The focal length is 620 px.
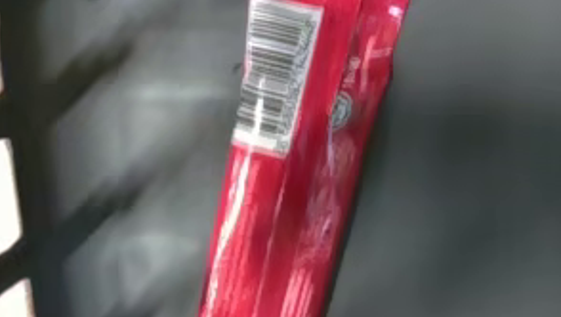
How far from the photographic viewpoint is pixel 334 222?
13.9 cm

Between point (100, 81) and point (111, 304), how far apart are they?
0.197ft

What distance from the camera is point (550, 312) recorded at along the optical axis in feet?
0.476

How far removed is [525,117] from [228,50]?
6.7cm

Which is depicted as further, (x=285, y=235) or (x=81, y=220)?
(x=81, y=220)

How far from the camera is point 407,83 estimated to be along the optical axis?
138 mm

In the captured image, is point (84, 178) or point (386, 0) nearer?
point (386, 0)

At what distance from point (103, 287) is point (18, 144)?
0.149 feet

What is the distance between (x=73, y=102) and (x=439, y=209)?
90 mm

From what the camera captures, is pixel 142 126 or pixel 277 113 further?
pixel 142 126

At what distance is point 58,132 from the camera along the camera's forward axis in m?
0.150

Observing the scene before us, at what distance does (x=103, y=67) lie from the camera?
5.77 inches

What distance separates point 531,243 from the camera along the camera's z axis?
5.58 inches

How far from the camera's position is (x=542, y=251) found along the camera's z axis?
0.142 meters

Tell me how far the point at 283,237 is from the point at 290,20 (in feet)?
0.151

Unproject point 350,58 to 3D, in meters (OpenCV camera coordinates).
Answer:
(0.014, -0.021, 0.130)

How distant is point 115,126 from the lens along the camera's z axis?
0.495 feet

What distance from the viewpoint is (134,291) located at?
0.163m

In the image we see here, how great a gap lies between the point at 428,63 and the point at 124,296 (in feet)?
0.318

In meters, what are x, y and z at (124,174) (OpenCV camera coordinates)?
(-0.039, 0.004, 0.154)

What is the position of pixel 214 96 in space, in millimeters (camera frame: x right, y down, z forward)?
(-16, -14, 146)
